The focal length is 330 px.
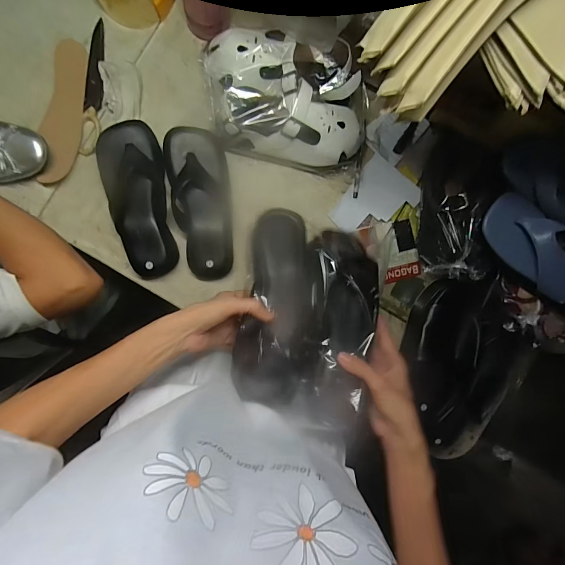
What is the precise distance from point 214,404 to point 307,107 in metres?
0.43

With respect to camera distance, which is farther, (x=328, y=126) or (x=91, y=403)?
(x=328, y=126)

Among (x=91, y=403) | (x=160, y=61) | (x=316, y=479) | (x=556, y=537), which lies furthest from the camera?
(x=556, y=537)

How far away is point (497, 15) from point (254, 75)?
34.2 cm

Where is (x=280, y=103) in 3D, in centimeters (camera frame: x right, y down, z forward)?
(-0.3, -26.3, 48.9)

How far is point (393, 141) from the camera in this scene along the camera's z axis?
1.965 ft

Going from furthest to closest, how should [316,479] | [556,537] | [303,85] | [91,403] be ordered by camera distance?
[556,537], [303,85], [91,403], [316,479]

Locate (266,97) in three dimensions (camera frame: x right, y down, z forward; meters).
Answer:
(-0.023, -0.275, 0.496)

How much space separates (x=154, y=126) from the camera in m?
0.55

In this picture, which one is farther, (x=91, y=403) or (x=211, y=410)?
(x=91, y=403)

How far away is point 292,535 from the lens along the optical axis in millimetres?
190

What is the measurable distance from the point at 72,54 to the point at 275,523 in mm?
691

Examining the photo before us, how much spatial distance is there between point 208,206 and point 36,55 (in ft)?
1.29

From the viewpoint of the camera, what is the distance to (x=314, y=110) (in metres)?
0.50

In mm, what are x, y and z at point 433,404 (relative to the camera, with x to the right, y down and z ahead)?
(251, 202, 551)

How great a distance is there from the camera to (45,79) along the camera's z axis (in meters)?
0.56

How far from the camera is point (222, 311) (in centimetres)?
37.6

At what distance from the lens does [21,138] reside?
499 mm

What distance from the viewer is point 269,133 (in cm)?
51.8

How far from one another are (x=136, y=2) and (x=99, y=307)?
630mm

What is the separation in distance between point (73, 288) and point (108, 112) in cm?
30.8

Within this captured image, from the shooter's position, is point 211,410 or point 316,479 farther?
point 211,410

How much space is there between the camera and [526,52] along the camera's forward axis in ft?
0.86
